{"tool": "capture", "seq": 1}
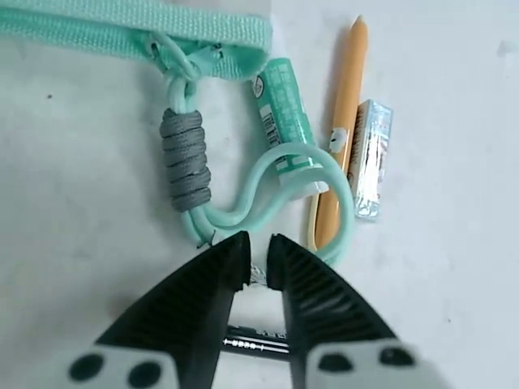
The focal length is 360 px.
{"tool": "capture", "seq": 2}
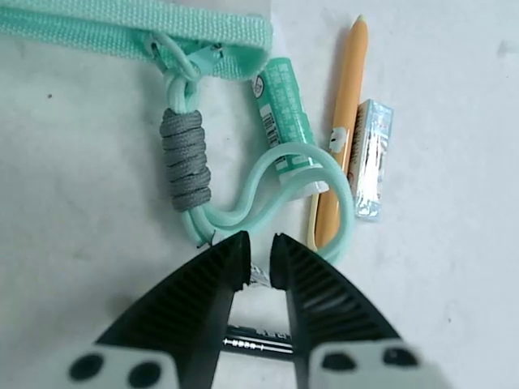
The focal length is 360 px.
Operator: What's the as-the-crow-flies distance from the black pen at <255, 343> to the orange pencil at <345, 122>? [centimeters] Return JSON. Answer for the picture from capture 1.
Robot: {"result_cm": 10.6}
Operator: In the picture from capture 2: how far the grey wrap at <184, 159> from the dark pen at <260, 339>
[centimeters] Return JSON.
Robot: {"result_cm": 7.3}
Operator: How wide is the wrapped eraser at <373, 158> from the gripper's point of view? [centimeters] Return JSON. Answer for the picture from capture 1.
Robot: {"result_cm": 1.6}
